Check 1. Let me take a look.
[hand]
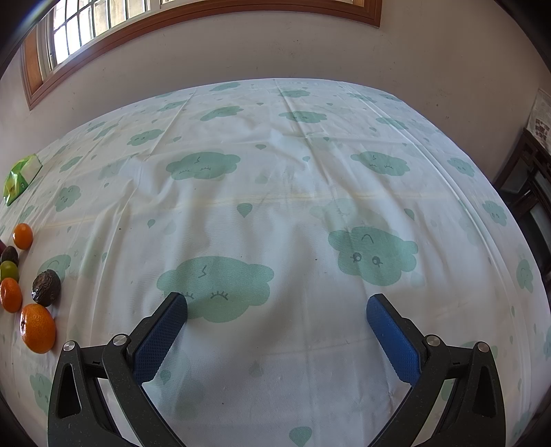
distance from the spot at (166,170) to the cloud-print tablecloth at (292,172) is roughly 126 mm
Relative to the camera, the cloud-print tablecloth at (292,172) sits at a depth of 181 mm.
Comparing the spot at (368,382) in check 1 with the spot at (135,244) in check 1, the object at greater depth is the spot at (135,244) in check 1.
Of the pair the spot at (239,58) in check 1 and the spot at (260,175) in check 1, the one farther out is the spot at (239,58) in check 1.
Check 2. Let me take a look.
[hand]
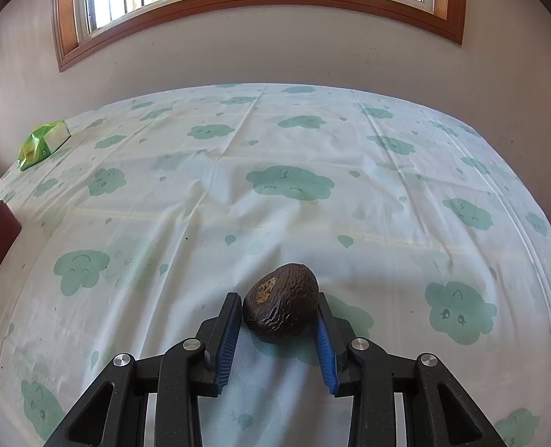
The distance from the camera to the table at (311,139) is 257 mm.
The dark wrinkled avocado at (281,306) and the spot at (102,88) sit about 1070 mm from each other.
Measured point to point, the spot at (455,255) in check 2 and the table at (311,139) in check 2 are 192 mm apart.
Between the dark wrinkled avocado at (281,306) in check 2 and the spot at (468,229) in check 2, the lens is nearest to the dark wrinkled avocado at (281,306) in check 2.
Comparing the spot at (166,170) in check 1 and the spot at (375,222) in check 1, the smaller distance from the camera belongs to the spot at (375,222) in check 1.
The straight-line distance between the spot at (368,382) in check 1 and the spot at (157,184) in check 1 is 222 mm.
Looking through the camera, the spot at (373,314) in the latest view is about 120 mm away.
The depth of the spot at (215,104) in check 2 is 360 mm.
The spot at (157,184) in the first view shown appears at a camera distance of 173 mm.
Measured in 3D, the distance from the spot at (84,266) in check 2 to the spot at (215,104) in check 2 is 326 mm.
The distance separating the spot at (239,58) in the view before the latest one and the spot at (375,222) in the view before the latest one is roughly 682 mm.
